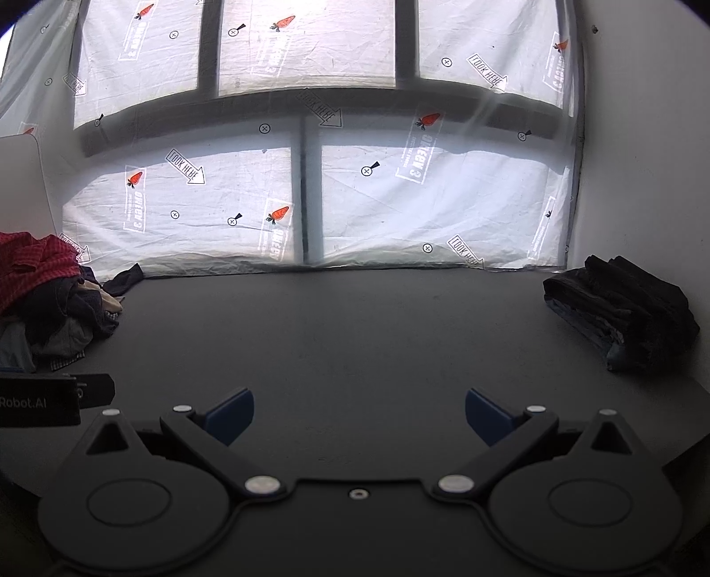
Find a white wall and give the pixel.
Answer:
(644, 178)

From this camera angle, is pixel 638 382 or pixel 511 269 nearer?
pixel 638 382

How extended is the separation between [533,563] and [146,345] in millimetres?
735

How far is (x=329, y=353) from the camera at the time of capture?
593mm

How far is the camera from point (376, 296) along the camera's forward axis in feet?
2.65

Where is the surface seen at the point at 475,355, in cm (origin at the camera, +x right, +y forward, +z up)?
(21.1, 58.8, -9.1)

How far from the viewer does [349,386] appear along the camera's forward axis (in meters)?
0.52

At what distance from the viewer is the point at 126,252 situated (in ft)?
2.88

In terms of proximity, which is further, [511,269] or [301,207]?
[511,269]

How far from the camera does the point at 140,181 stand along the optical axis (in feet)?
2.55

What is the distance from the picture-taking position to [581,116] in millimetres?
754

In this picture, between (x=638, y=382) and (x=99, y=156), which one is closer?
(x=638, y=382)

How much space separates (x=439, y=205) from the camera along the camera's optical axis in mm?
910

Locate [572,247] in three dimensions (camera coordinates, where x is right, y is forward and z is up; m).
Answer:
(0.719, 0.950, 0.203)

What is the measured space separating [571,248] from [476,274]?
1.253 feet

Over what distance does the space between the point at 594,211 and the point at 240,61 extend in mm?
1124

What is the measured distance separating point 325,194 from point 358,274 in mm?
242

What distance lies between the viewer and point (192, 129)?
2.388 ft
